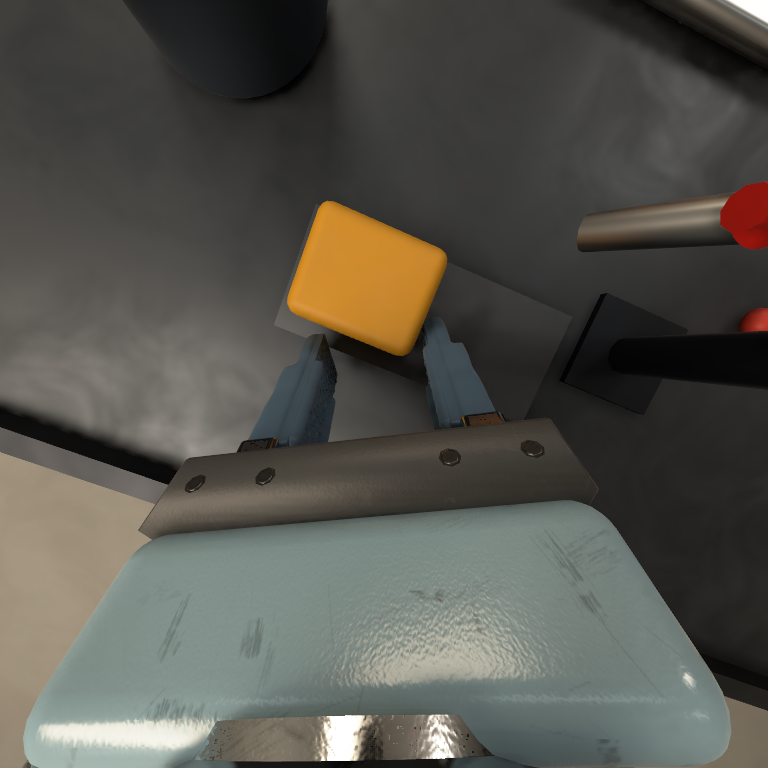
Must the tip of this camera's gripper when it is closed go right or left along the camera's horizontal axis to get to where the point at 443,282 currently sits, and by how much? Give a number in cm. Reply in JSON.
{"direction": "right", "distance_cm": 3.8}

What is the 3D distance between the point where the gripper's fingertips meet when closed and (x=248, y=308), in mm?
86

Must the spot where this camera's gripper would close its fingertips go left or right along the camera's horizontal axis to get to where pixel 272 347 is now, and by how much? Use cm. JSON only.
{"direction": "left", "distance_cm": 6.7}

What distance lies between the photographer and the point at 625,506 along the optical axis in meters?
0.20

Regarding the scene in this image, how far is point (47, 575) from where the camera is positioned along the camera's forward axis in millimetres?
1149

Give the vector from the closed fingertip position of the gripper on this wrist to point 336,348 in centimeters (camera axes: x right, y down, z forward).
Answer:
(-2.4, -0.1, 0.8)

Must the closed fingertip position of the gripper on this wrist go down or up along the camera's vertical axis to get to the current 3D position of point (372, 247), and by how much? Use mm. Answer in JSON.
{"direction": "up", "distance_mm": 37}

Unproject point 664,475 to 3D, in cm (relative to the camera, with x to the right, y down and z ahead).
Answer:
(19.8, 6.4, 19.3)

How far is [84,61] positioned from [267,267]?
5.61 inches

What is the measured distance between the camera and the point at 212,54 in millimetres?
129

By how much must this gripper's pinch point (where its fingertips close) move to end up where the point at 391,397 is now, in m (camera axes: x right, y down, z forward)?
(0.009, 0.029, 0.028)

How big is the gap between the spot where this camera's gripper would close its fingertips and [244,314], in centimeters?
8.8

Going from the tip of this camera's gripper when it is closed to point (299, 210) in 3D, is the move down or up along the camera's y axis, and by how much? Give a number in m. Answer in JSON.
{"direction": "up", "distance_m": 0.084}

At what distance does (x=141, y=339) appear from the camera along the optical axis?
170 millimetres

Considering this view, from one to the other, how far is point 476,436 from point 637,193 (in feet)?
0.70

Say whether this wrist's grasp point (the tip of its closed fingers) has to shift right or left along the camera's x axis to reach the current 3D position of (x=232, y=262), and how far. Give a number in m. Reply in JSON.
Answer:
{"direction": "left", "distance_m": 0.088}

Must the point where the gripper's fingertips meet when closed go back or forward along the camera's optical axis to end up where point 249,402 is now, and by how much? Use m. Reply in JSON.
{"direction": "forward", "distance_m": 0.025}

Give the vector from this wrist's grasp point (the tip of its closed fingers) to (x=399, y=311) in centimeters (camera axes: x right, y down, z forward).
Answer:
(1.1, -1.1, -3.5)

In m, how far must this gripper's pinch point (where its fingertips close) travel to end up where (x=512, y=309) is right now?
0.08

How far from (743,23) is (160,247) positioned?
346mm
